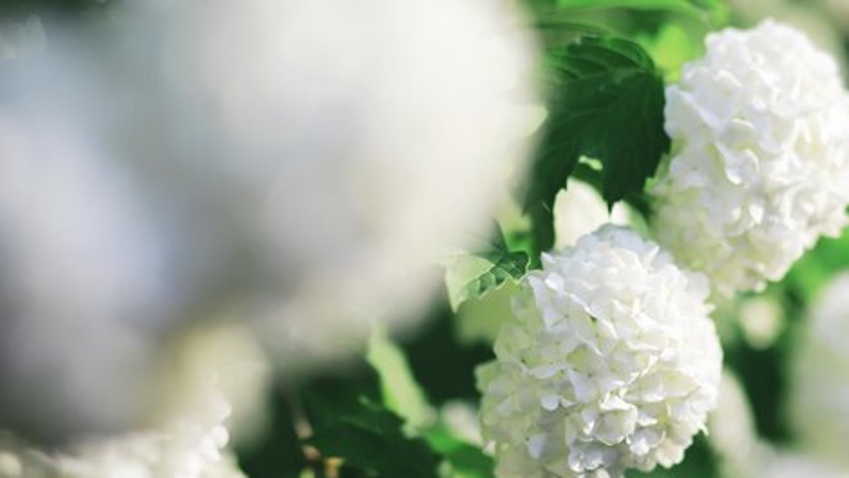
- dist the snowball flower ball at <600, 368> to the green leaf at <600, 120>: 7.0 cm.
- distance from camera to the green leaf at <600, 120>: 53.0 cm.
